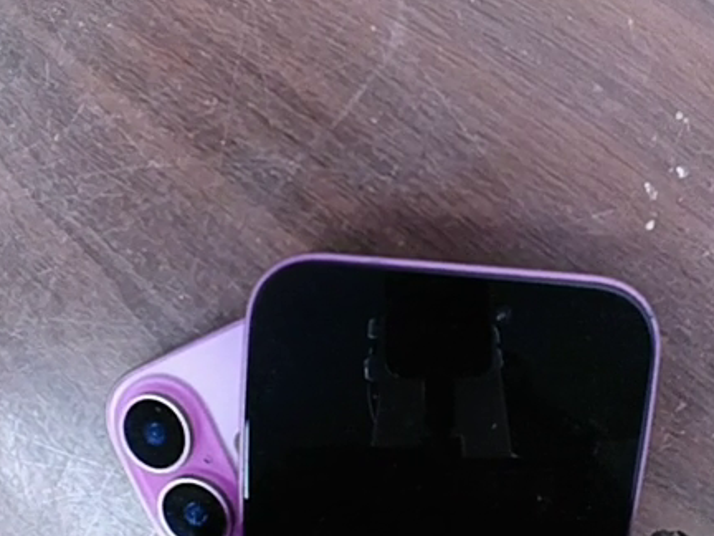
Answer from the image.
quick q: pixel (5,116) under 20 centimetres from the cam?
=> yes
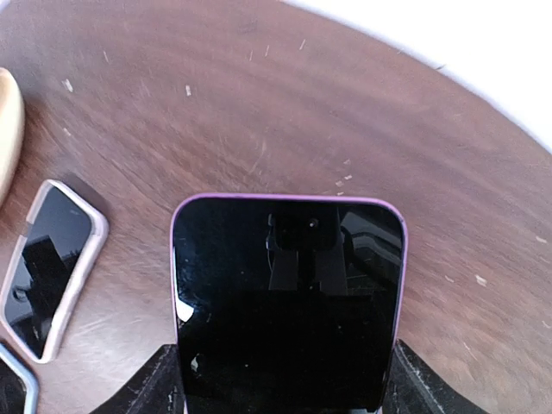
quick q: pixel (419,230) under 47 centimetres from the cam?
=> yes
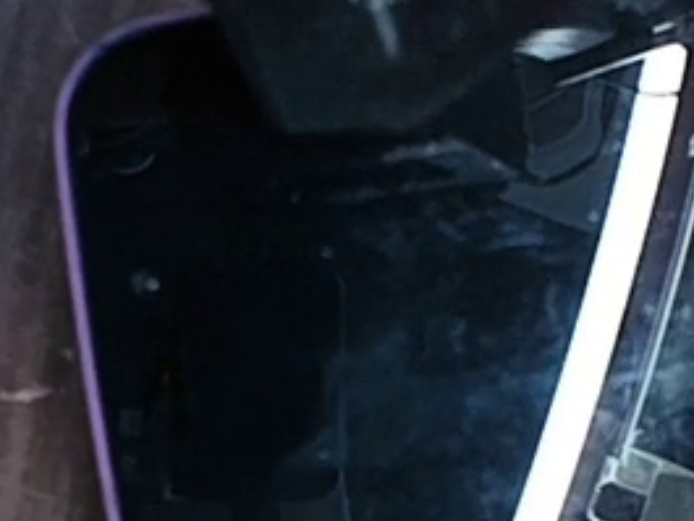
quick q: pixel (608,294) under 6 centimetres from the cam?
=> no
